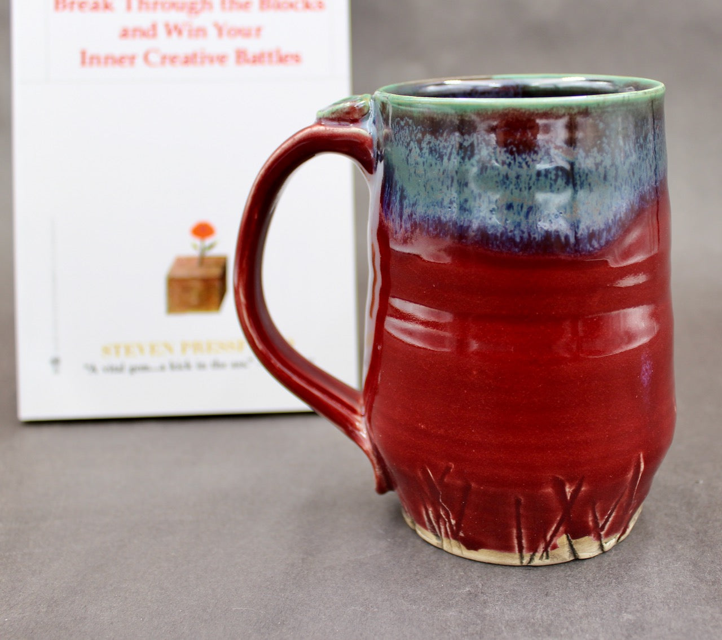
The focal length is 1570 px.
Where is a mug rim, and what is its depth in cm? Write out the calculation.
Pixel: (523, 80)
Edges: (376, 93), (664, 87)
Span in pixels = √((664 − 376)² + (93 − 87)²) = 288 px
Physical span ≈ 8.2 cm
Depth = focal length × physical span / span in pixels = 1570 × 8.2 / 288 = 44.7 cm
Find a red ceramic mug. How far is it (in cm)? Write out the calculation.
Pixel: (498, 306)
Edges: (473, 79), (531, 562)
Span in pixels = √((531 − 473)² + (562 − 79)²) = 486 px
Physical span ≈ 13.0 cm
Depth = focal length × physical span / span in pixels = 1570 × 13.0 / 486 = 42.0 cm
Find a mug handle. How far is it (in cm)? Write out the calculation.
Pixel: (247, 268)
Edges: (302, 130), (381, 491)
Span in pixels = √((381 − 302)² + (491 − 130)²) = 370 px
Physical span ≈ 10.7 cm
Depth = focal length × physical span / span in pixels = 1570 × 10.7 / 370 = 45.4 cm
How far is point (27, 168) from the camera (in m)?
0.559
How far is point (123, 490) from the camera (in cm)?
49.6
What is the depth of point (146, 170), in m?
0.558
